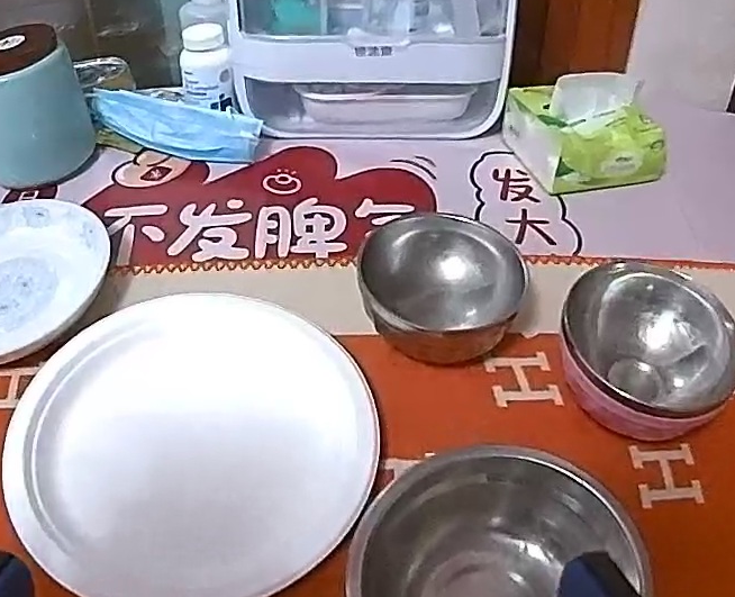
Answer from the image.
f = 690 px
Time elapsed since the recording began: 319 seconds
Give me the direct distance from the smaller steel bowl at (443, 286) to the large white plate at (189, 449).
197 millimeters
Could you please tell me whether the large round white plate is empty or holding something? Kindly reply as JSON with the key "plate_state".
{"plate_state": "empty"}
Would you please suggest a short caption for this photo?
Dishes and metal bowls on a table
Is the distance from the camera to the spot at pixel (411, 2) greater than the distance to the large white plate at (189, 449)?
yes
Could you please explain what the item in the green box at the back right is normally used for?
The tissues are normally used for wiping hands, faces or small spills.
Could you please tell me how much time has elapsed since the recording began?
319 seconds
Say which is more distant from the camera: the big steel bowl at (499, 586) or the pale patterned plate at (6, 281).
the pale patterned plate
